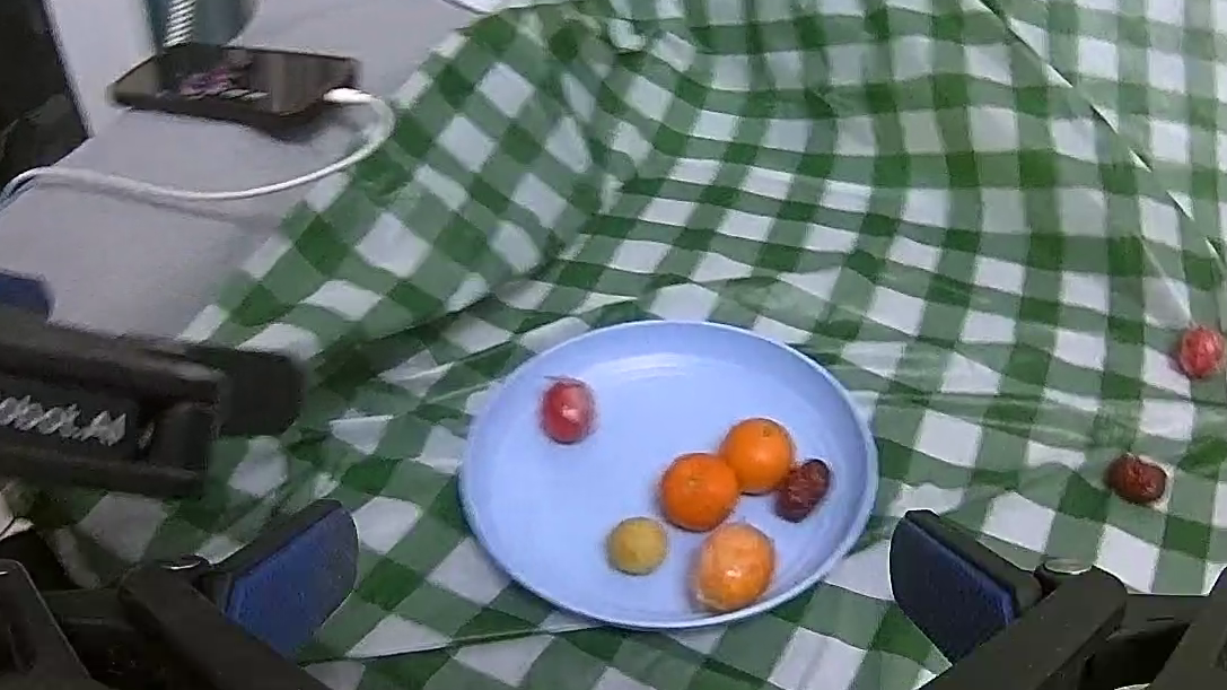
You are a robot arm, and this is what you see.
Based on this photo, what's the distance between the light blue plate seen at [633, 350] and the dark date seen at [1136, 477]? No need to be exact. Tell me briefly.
Roughly 286 mm in a straight line.

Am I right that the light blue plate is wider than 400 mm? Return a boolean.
false

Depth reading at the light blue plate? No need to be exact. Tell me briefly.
The light blue plate sits about 477 mm away.

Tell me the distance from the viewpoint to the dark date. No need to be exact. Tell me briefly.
Roughly 372 mm.

